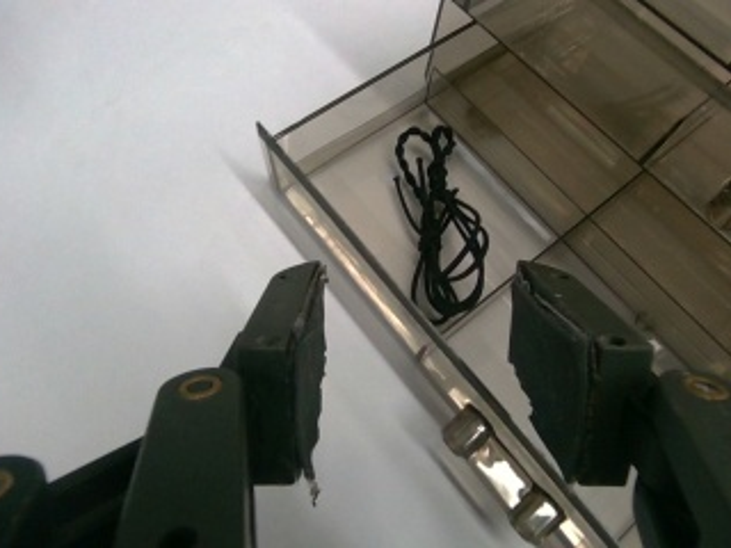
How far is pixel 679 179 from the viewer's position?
128mm

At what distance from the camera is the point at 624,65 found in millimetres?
127

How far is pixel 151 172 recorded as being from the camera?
0.555ft

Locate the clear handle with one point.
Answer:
(487, 457)

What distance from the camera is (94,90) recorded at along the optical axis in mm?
181

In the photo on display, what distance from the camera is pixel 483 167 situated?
0.582 feet

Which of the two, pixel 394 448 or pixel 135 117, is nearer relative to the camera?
pixel 394 448

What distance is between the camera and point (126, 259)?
157 millimetres

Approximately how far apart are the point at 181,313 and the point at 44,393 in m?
0.042

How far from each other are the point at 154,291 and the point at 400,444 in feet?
0.286

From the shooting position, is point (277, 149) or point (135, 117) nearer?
point (277, 149)

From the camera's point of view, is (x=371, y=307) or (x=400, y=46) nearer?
(x=371, y=307)

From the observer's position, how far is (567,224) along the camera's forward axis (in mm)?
170

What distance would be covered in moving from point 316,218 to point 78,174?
0.266ft

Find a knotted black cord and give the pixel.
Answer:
(442, 229)

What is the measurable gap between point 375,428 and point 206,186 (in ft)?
0.318

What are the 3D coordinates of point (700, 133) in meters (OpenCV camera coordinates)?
(0.082, -0.034, 0.119)

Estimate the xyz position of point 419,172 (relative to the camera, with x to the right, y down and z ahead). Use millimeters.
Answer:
(18, -34, 167)

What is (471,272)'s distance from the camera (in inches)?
6.29
